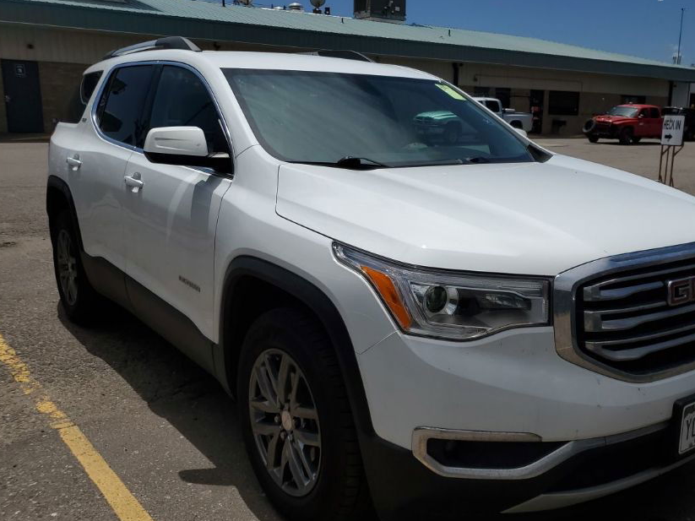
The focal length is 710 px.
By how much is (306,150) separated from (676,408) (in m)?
1.79

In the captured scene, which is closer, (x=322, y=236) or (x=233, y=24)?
(x=322, y=236)

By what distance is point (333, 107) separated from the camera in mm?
3454

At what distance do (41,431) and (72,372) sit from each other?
82 centimetres

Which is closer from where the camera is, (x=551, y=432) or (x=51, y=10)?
(x=551, y=432)

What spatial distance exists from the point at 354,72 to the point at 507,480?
2.46 m

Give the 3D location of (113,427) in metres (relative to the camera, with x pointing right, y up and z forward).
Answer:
(-1.19, -0.85, 3.68)

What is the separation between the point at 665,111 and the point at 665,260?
34.8m

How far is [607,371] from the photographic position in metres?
2.17

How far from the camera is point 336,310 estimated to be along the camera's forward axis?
2310 millimetres

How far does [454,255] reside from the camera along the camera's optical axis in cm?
217

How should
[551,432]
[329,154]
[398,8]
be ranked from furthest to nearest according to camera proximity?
[398,8] → [329,154] → [551,432]

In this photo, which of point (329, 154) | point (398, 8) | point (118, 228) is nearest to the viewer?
point (329, 154)

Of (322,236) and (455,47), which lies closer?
(322,236)

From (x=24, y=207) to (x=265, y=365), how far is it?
8.93 metres

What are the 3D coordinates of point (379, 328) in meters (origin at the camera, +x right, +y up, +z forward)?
(0.10, -0.21, 2.17)

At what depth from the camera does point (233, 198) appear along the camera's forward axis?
2.96 meters

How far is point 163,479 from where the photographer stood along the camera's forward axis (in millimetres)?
3169

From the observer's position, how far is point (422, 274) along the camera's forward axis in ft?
7.07

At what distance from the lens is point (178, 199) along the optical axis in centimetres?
334

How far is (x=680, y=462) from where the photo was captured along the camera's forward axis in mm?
2371

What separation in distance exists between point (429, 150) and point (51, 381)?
261cm

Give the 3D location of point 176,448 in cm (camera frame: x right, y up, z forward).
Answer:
(-82, -91, 345)
